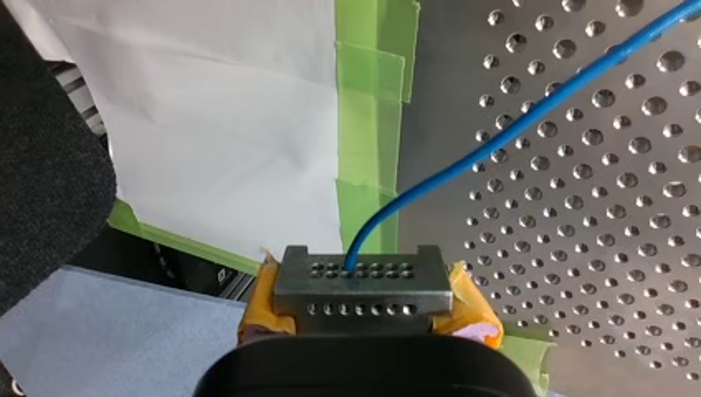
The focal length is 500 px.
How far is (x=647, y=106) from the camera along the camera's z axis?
8.57 inches

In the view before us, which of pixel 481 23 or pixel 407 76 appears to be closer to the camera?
pixel 481 23

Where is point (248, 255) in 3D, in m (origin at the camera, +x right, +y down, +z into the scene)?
(-0.093, 0.039, 0.446)

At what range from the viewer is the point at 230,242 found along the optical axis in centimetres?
44.5

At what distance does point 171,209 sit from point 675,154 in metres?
0.391

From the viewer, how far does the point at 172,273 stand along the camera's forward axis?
901 millimetres

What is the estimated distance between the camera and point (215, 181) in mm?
400

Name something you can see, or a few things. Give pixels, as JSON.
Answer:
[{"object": "blue cable", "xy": [516, 126]}]

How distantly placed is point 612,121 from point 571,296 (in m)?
0.123

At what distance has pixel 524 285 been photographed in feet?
1.033

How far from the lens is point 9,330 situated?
55.3 centimetres

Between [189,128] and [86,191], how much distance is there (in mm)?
154

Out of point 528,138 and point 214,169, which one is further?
point 214,169

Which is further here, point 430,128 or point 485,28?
point 430,128

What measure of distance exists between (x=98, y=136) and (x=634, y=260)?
17.65 inches

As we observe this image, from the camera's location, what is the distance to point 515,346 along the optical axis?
0.348 meters

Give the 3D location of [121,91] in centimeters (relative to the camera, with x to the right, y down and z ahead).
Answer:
(-18.6, -9.7, 40.3)

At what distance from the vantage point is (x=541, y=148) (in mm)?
249
